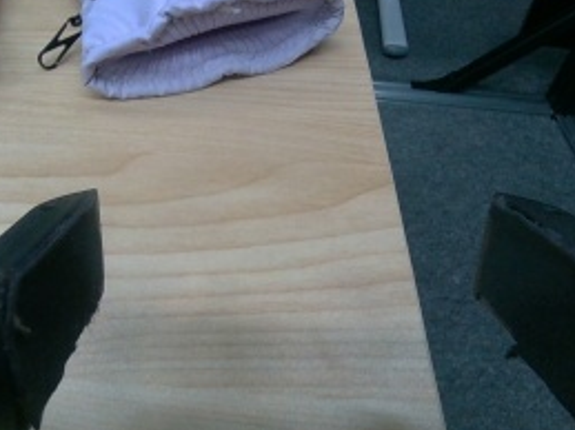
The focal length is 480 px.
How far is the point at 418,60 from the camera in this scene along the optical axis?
142.5cm

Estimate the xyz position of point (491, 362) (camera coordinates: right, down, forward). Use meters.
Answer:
(0.328, 0.239, 0.824)

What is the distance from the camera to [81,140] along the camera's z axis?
17.8 centimetres

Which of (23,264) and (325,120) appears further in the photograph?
(325,120)

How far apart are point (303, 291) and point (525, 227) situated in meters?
0.071

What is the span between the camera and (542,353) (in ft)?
0.267

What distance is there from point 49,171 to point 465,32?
1653 millimetres

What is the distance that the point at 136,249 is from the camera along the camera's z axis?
14.7 centimetres

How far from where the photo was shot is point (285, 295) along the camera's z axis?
0.141 meters

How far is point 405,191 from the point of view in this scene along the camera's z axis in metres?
1.060

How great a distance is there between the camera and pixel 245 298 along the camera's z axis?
0.139 meters

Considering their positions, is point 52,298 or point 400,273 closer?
point 52,298

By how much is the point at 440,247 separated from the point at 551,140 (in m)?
0.491

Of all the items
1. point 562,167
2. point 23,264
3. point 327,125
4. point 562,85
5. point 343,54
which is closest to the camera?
point 23,264

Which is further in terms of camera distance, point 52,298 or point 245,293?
point 245,293

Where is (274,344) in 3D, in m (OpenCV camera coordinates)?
(-0.004, 0.035, 0.130)

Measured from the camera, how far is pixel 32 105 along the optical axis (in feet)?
0.621

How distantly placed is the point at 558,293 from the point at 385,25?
1.545 m

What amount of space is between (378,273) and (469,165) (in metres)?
1.066

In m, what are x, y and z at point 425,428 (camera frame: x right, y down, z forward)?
(0.032, 0.051, 0.120)

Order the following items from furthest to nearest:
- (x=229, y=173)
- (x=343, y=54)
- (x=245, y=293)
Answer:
(x=343, y=54)
(x=229, y=173)
(x=245, y=293)

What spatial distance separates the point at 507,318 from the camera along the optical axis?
0.089 meters

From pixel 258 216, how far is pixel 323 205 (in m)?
0.023
